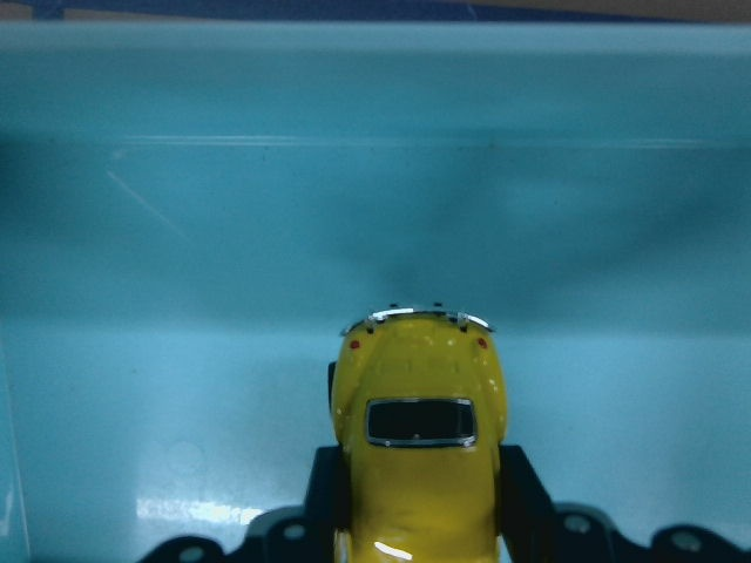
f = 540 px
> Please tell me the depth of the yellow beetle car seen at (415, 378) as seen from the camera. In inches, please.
5.6 inches
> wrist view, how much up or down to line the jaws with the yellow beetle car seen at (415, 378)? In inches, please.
Up 1.4 inches
